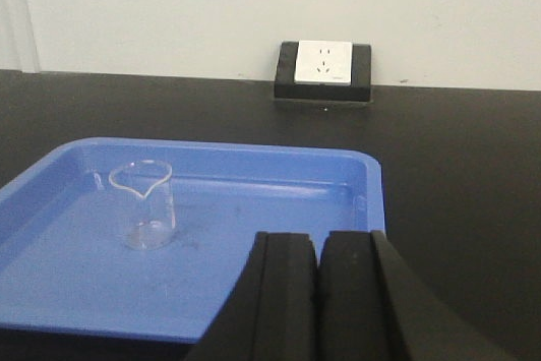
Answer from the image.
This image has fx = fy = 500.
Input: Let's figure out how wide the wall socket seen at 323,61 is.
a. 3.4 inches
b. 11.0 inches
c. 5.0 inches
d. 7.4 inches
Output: a
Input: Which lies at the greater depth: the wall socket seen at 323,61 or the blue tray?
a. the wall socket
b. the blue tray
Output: a
